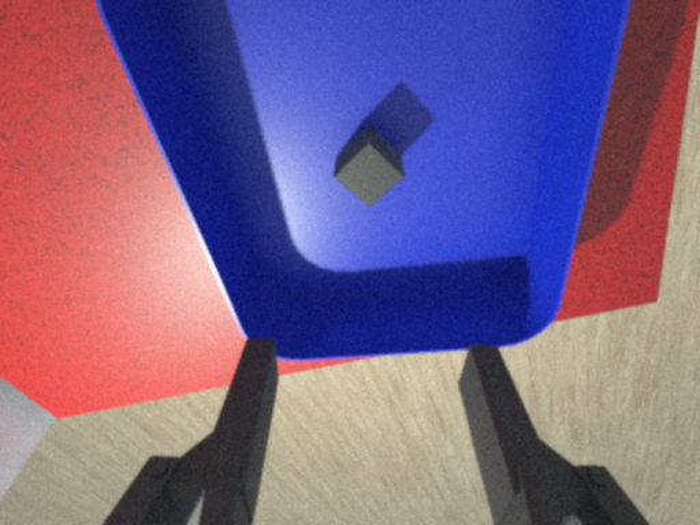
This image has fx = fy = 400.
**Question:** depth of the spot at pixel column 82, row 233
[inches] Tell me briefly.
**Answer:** Roughly 13.2 in from the viewpoint.

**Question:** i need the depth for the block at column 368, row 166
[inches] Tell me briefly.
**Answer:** Roughly 9.9 in from the viewpoint.

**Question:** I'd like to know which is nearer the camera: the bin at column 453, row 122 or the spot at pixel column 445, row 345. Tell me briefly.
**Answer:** The bin at column 453, row 122 is closer.

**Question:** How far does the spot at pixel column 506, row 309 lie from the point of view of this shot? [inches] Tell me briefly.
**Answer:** Its depth is about 12.8 in.

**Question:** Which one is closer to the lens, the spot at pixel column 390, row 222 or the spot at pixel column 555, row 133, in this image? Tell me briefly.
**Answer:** The spot at pixel column 555, row 133.

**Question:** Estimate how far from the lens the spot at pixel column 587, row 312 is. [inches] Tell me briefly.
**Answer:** About 14.5 in from the camera.

